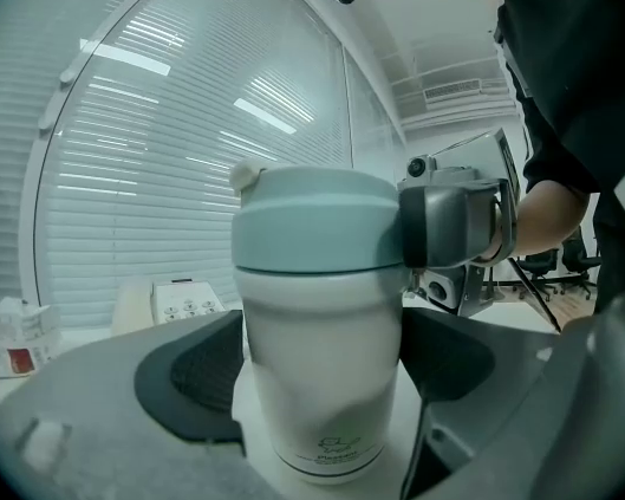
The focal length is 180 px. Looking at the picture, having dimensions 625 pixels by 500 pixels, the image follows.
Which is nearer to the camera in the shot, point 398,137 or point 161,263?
point 161,263

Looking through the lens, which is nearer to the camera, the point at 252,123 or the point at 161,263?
the point at 161,263

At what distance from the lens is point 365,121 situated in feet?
3.58

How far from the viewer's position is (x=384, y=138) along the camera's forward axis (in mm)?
1473

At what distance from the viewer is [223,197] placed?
40.6 centimetres

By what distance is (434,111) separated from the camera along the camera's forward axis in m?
1.85

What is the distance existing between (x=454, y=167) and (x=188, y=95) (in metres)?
0.55

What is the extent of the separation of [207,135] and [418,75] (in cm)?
305.0

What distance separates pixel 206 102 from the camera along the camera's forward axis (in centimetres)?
32.3

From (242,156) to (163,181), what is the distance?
0.22 metres

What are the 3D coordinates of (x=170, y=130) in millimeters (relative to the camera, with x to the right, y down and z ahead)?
(-317, -251, 280)

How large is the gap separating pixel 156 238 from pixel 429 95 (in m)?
3.19

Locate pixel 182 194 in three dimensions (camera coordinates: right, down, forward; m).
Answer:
(-0.285, -0.114, 0.329)

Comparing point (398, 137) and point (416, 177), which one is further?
point (398, 137)

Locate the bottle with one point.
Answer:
(320, 318)

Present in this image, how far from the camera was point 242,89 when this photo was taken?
15.30 inches

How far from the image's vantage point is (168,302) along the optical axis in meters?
0.23

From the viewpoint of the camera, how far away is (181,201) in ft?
1.08
